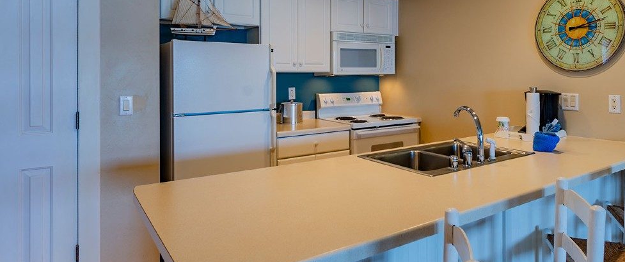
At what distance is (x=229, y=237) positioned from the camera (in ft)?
3.73

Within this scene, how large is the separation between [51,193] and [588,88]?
10.2 feet

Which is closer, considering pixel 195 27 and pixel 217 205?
pixel 217 205

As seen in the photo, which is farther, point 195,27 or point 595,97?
point 195,27

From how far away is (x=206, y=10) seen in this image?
310cm

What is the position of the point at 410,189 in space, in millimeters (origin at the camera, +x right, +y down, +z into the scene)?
(343, 203, 1511)

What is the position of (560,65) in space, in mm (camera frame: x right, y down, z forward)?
(1600, -419, 2657)

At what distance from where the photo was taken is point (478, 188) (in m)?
1.51

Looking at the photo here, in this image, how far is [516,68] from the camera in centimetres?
296

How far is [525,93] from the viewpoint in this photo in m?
2.77

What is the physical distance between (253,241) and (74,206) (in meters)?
1.83

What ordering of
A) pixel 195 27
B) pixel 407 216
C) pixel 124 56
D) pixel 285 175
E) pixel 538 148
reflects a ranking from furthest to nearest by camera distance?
pixel 195 27, pixel 124 56, pixel 538 148, pixel 285 175, pixel 407 216

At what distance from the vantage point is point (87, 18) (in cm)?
249

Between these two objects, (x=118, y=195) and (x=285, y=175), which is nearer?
(x=285, y=175)

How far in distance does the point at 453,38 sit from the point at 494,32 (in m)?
0.43

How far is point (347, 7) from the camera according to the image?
3.78 m

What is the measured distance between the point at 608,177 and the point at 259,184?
1.86 meters

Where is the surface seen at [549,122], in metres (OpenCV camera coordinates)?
(1.49, -0.05, 2.63)

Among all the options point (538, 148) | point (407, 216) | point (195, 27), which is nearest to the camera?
point (407, 216)

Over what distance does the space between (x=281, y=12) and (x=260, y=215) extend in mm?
2470

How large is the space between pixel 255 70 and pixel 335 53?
0.96m

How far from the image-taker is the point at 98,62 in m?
2.53

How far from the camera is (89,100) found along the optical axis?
2.53m
